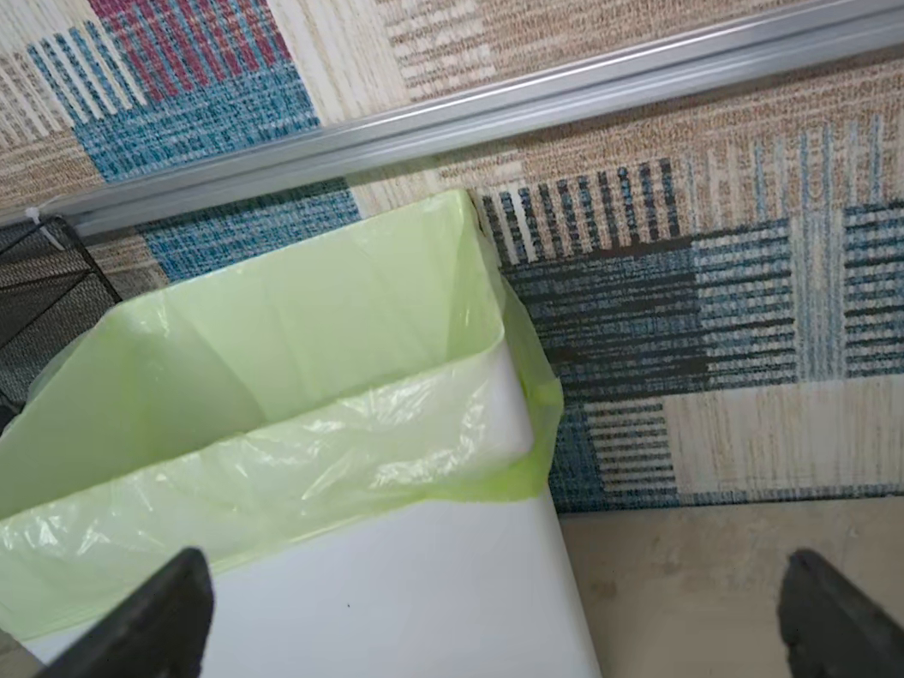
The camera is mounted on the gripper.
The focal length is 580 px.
**Question:** Can you tell me how I should move the hand, sideways, vertically and forward or back, to get to the bin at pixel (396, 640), in meters?
**Answer:** Head 0.055 meters left, 0.237 meters down and 0.142 meters forward.

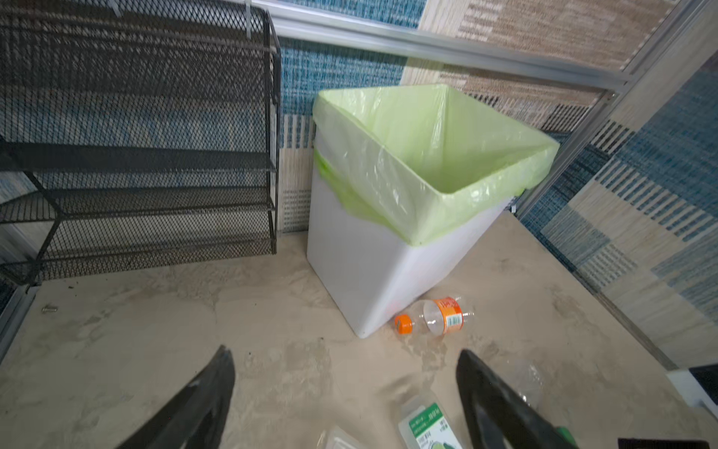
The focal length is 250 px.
**Question:** Can you tell me how I should move the hand, sideways, vertically and forward or back, to get to the green lime label at pixel (425, 420), in meters?
**Answer:** Head 0.111 meters right, 0.295 meters down and 0.126 meters forward.

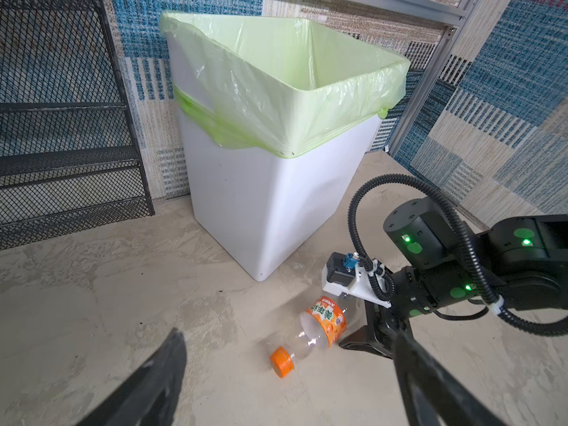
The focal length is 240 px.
**Question:** Can you tell me how I should move the hand, sideways, vertically and forward or back, to get to the bin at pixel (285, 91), in meters?
**Answer:** Head 0.001 meters left, 0.079 meters up and 0.157 meters forward.

